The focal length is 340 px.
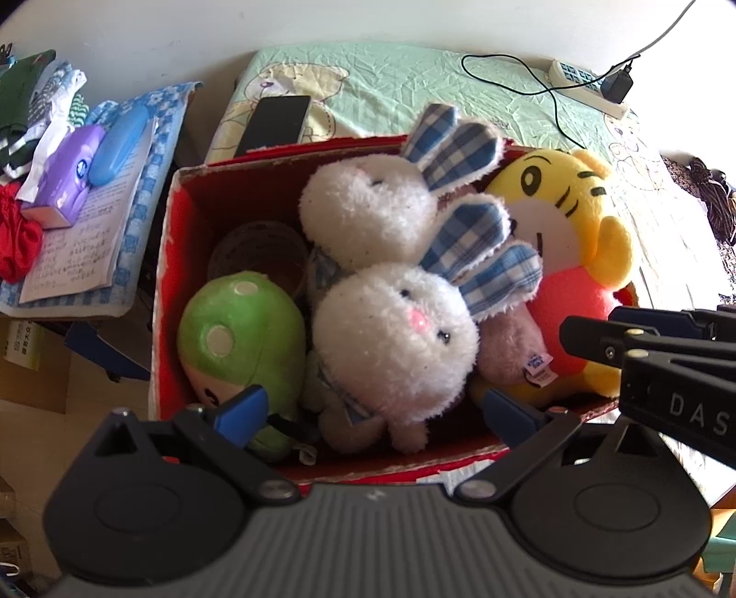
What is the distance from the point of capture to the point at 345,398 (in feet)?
0.56

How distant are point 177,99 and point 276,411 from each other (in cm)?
53.6

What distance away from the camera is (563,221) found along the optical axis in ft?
0.60

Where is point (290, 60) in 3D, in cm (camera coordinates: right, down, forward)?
(-14.6, -40.2, 44.3)

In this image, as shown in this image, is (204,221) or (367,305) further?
(204,221)

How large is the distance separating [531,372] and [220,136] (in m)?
0.43

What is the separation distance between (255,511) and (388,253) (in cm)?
13.9

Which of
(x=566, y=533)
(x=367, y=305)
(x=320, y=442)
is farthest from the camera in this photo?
(x=320, y=442)

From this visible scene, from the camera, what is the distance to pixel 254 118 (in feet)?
1.21

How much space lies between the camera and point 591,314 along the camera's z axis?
0.576 ft

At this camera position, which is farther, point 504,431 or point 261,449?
point 261,449

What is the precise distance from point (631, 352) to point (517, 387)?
98mm

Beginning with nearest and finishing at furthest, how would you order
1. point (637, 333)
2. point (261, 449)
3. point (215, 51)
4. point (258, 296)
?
1. point (637, 333)
2. point (258, 296)
3. point (261, 449)
4. point (215, 51)

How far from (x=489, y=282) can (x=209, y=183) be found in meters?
0.19

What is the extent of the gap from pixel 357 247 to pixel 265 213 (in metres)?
0.11

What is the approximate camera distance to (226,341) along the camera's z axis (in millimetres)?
152

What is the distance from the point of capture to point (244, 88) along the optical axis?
0.41m

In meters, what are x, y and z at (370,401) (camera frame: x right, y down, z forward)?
(-0.004, 0.042, 0.147)

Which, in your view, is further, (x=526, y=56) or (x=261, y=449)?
(x=526, y=56)

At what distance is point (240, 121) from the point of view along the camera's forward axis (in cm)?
37.8

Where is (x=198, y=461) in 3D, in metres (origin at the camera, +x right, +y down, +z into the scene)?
(-0.047, 0.041, 0.074)

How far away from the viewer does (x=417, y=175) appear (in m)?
0.18

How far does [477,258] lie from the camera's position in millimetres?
158
